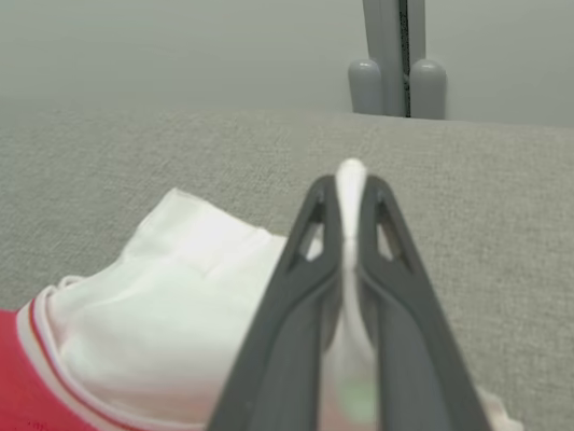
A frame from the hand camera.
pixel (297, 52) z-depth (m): 0.595
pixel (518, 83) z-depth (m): 0.530
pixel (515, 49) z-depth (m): 0.503
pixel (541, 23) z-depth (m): 0.475
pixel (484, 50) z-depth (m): 0.518
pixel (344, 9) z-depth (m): 0.537
